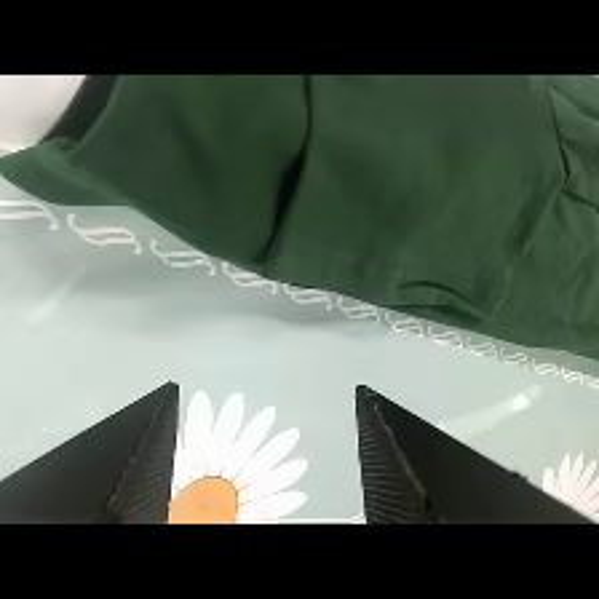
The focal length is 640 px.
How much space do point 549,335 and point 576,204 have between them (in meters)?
0.084

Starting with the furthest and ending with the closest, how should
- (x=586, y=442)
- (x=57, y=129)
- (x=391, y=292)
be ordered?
(x=586, y=442), (x=391, y=292), (x=57, y=129)

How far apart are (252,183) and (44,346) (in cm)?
11.2

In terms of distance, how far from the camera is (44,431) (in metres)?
0.256

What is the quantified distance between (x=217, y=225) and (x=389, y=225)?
0.098 meters

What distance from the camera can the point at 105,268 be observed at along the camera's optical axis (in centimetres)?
25.6

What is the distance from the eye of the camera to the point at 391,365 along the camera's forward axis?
352 millimetres

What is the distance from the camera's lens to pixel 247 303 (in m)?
0.295

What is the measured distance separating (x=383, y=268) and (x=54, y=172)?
17.0 centimetres

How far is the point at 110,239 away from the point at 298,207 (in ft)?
0.295

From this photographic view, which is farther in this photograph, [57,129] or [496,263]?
[496,263]

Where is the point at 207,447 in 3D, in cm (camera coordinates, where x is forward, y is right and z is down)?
(29.8, -3.3, 6.4)

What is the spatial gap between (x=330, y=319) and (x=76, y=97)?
15.6cm

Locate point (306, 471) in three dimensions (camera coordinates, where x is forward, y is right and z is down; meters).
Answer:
(0.334, 0.014, 0.084)

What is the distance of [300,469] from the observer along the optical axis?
332mm

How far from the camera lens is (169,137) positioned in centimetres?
25.9

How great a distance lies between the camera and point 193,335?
28.3 centimetres

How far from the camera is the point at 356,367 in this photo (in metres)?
0.339

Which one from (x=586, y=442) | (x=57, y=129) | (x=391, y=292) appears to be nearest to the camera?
(x=57, y=129)

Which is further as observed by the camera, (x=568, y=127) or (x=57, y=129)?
(x=568, y=127)

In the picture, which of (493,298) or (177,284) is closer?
(177,284)

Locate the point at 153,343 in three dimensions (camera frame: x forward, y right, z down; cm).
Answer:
(27.4, -5.3, 1.4)

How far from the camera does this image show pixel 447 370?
37.8 centimetres
